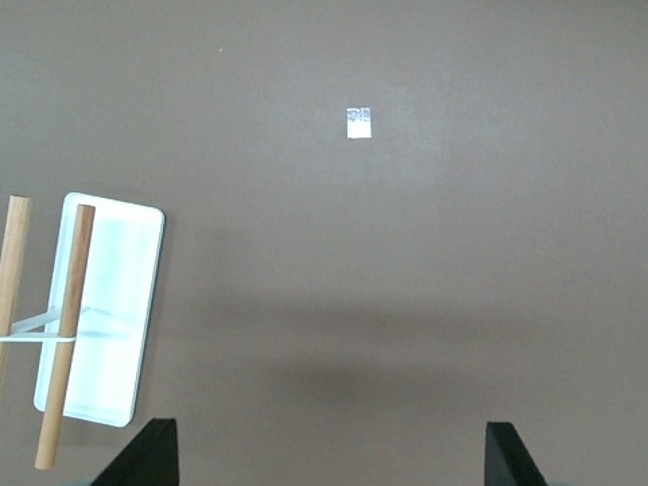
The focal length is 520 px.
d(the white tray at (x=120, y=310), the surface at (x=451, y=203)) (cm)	36.6
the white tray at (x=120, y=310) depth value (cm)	57.1
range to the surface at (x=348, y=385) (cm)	55.6
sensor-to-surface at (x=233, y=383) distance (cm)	56.9
